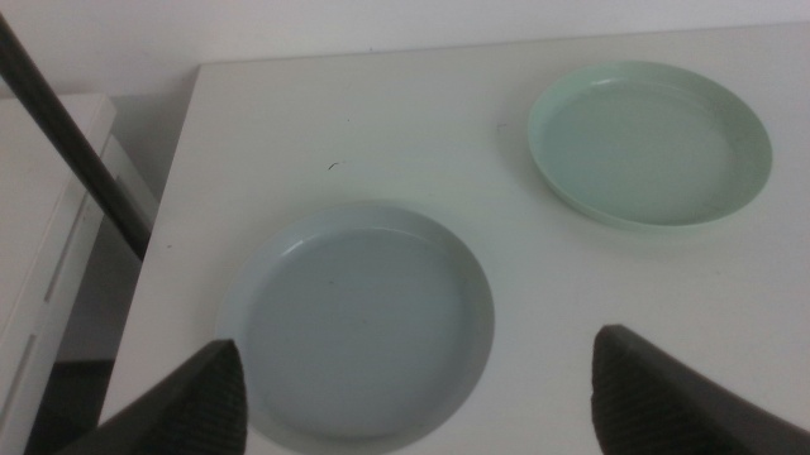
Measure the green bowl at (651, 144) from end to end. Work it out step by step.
Physical span ≈ 19.1 cm
Edges: (530, 145), (770, 145)
Span in pixels = 770 - 530 = 240 px
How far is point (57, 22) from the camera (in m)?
0.555
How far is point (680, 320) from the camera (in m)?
0.392
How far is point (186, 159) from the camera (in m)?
0.513
